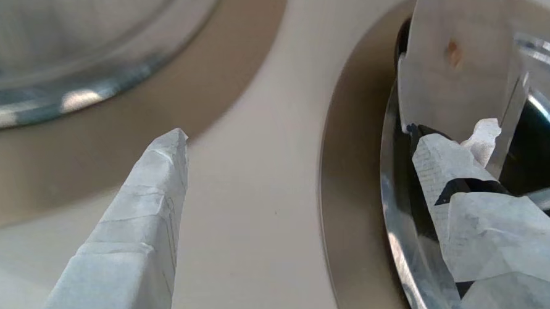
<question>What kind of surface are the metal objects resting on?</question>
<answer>A plain, pale flat surface</answer>
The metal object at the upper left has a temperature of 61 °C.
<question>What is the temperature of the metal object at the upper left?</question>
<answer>61 °C</answer>
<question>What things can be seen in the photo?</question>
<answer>Two wrapped gripper fingers, a round shiny metal object at the upper left, and another shiny metal object with a dark interior and a translucent panel at the right.</answer>
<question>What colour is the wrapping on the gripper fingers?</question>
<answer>White</answer>
<question>For this image, determine the depth of the spot at (x=413, y=253). Measure in centimetres.</question>
<answer>It's about 18.7cm away.</answer>
